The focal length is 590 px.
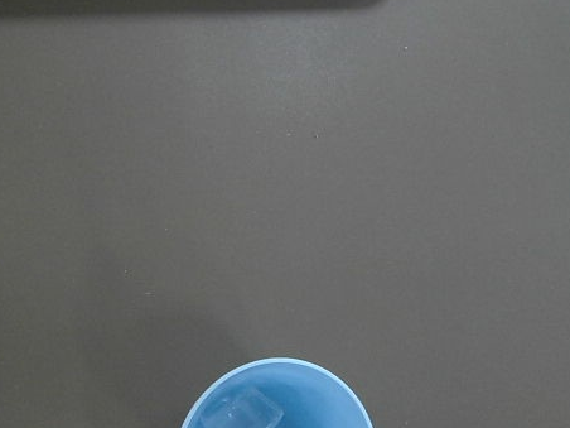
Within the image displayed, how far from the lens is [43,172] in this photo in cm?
30.5

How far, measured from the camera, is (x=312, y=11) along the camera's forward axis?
366 millimetres

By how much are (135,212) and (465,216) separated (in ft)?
0.624

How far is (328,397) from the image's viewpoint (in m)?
0.238

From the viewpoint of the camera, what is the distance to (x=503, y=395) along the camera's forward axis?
0.321 m

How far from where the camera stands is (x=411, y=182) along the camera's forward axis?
348 millimetres

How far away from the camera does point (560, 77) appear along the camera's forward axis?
393mm

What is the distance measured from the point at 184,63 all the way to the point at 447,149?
16.4 centimetres

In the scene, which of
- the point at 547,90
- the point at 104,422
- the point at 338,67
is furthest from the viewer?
the point at 547,90

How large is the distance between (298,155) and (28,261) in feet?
0.498

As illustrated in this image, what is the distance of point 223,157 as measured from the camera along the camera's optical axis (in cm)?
32.8

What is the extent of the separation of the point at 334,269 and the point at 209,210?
0.075m

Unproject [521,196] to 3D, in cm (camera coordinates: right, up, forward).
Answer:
(14.7, 1.1, 36.1)

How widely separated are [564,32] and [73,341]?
370 millimetres

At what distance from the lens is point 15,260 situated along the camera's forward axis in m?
0.290

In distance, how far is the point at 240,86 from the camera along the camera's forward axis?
342 millimetres

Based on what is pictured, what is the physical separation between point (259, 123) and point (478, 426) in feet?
0.684

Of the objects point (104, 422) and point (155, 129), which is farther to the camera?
point (155, 129)

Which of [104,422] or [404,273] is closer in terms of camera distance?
[104,422]

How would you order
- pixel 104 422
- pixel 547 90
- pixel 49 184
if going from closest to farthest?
pixel 104 422, pixel 49 184, pixel 547 90

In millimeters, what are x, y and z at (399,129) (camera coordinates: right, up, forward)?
(69, 51, 356)

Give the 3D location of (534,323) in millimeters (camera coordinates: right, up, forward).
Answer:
(147, -65, 338)

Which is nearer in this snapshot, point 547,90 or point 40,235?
point 40,235
